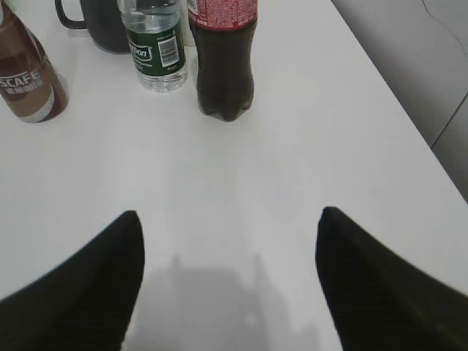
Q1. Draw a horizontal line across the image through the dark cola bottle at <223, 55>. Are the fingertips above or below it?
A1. below

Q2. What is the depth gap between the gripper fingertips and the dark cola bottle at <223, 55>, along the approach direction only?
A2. around 9.8 in

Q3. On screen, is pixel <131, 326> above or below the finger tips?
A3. below

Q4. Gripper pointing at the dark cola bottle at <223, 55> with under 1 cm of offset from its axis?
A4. no

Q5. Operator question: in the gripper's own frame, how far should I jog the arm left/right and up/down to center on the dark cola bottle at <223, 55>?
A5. 0.1 in left / 1.0 in up

